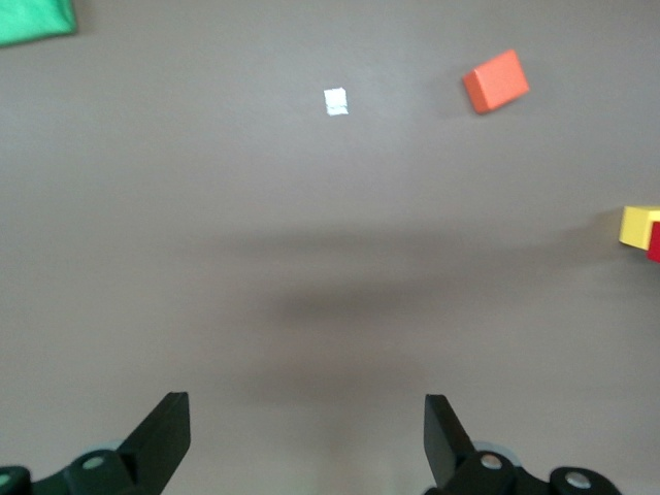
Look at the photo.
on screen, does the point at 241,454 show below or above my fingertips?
below
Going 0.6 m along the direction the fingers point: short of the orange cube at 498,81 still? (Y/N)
N
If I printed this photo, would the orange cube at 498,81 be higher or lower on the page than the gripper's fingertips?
higher
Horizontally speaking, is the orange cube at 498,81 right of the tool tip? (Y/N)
Y
